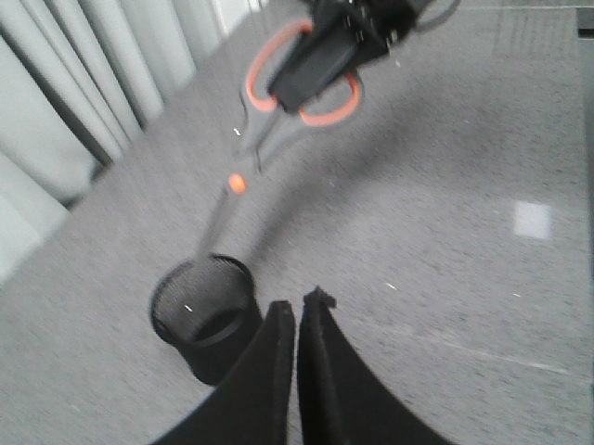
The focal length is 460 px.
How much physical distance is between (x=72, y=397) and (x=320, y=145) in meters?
0.423

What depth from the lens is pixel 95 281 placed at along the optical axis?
1.768 ft

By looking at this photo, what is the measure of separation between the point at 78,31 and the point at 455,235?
1.832ft

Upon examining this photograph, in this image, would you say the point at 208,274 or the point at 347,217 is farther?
the point at 347,217

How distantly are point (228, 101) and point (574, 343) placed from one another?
0.585 meters

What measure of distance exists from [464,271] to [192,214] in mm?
335

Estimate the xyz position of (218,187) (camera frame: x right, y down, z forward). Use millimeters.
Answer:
(-108, -22, 621)

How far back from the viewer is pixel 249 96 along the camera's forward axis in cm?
30.0

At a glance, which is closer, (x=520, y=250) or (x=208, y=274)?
(x=208, y=274)

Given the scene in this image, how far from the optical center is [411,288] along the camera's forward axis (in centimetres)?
47.3

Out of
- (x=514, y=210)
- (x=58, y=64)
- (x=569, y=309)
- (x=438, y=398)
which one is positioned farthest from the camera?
(x=58, y=64)

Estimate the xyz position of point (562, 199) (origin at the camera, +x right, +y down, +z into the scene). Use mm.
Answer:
(301, -5, 524)

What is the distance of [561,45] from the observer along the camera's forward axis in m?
0.732

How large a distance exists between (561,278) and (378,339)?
0.632ft

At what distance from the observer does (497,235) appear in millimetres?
502

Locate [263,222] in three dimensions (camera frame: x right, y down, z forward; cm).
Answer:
(-4.3, 2.2, 56.7)

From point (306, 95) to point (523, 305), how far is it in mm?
310

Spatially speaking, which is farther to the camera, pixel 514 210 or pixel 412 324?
pixel 514 210

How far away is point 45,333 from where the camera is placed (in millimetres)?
500

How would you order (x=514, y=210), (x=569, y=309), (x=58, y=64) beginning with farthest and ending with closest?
(x=58, y=64), (x=514, y=210), (x=569, y=309)

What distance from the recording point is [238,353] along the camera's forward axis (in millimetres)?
404

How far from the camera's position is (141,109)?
0.777 m

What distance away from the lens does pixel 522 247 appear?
0.488 meters
